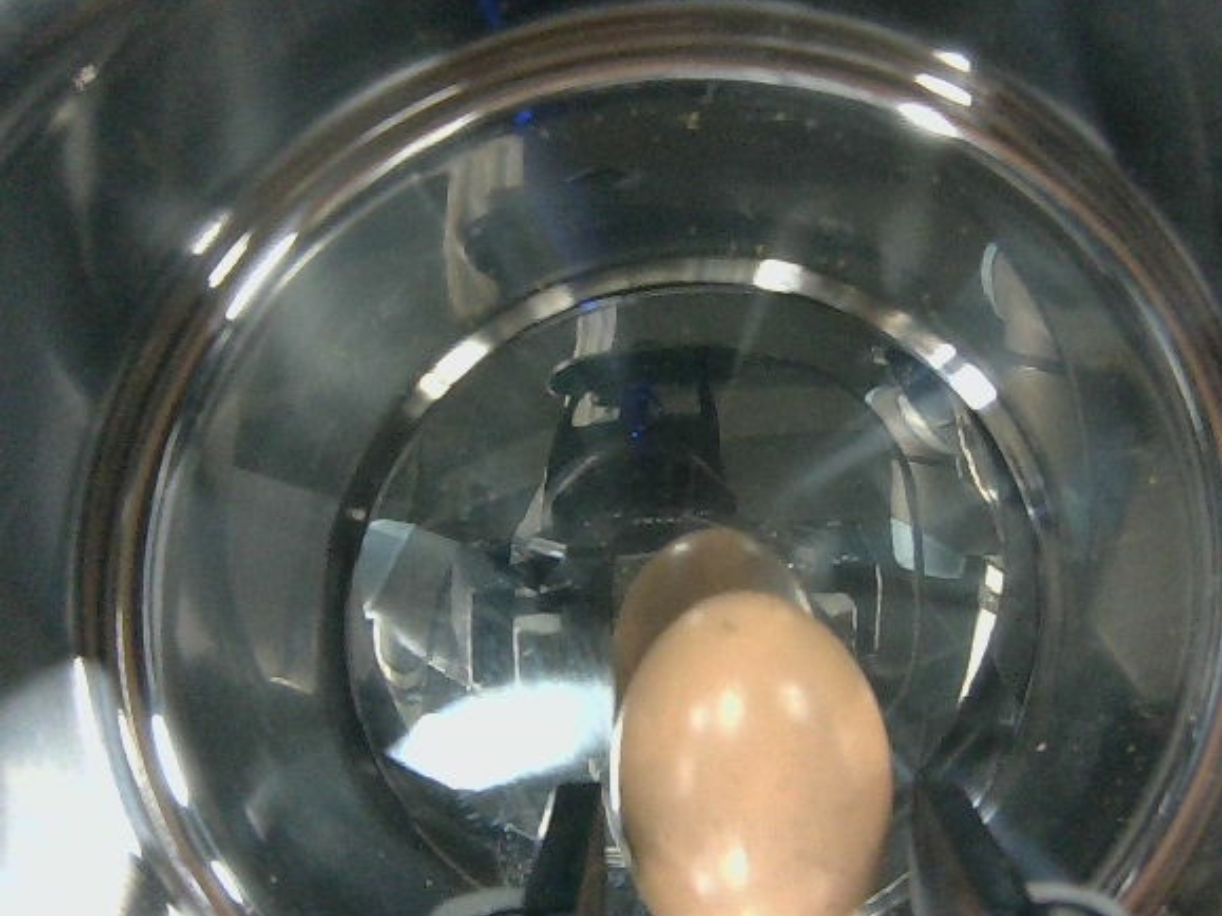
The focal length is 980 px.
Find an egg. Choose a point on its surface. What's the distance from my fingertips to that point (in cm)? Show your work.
Where the fingertips would meet: at (756, 837), depth ≈ 16.0 cm
Egg: at (752, 752), depth ≈ 13.4 cm
Forward = object depth − fingertip depth = 13.4 − 16.0 = -2.6 cm
Right of the fingertips ≈ -0.3 cm
Down from the fingertips ≈ -2.1 cm
Total distance = √(forward² + right² + down²) = √((-2.6)² + (-0.3)² + (-2.1)²) = 3.4 cm
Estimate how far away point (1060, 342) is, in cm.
20.7
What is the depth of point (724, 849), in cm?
13.1
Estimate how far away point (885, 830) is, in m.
0.142
